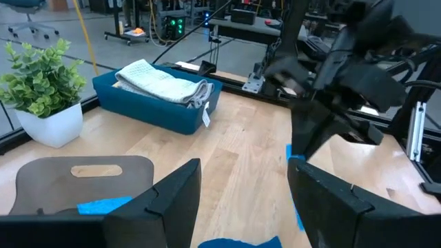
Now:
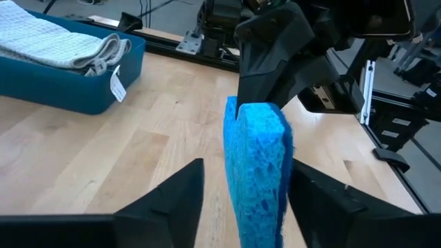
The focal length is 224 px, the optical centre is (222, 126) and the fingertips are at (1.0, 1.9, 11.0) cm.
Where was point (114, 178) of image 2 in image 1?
[204, 177]
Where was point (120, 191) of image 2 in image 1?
[209, 186]
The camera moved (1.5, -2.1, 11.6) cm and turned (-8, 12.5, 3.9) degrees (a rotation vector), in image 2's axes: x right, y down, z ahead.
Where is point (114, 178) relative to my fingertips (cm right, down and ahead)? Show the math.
Same point in image 1: (204, 177)
Lens distortion: small
Corrected for the turn = (204, 177) rotated by (8, -12.5, -3.9) degrees = (157, 149)
Parallax in x = 157 − 114 = 43 px
Pixels from centre = 157 − 222 = -65 px
Depth = (focal length × move right − pixels from centre × move ahead) ÷ parallax = (224 × 1.5 − (-65) × 11.6) ÷ 43 = (336 − (-754)) ÷ 43 = 1090 ÷ 43 = 25.3 cm
Right of the camera = (x − centre x) × depth ÷ focal length = (114 − 222) × 25.3 ÷ 224 = -12.2 cm
Down from the camera = (y − centre y) × depth ÷ focal length = (178 − 126) × 25.3 ÷ 224 = 5.9 cm
Offset = (right, down, depth) − fingertips = (-12.2, 5.9, 25.3) − (1.0, 1.9, 11.0) = (-13.2, 4.0, 14.3) cm
Would closing now pinch that exact spot? no
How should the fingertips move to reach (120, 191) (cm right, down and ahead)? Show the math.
Same point in image 1: (209, 186)
Lens distortion: small
Corrected for the turn = (209, 186) rotated by (8, -12.5, -3.9) degrees = (163, 157)
Parallax in x = 163 − 120 = 43 px
Pixels from centre = 163 − 222 = -59 px
Depth = (focal length × move right − pixels from centre × move ahead) ÷ parallax = (224 × 1.5 − (-59) × 11.6) ÷ 43 = (336 − (-684.4)) ÷ 43 = 1020.4 ÷ 43 = 23.7 cm
Right of the camera = (x − centre x) × depth ÷ focal length = (120 − 222) × 23.7 ÷ 224 = -10.8 cm
Down from the camera = (y − centre y) × depth ÷ focal length = (191 − 126) × 23.7 ÷ 224 = 6.9 cm
Offset = (right, down, depth) − fingertips = (-10.8, 6.9, 23.7) − (1.0, 1.9, 11.0) = (-11.8, 5.0, 12.7) cm
Would closing now pinch that exact spot? no
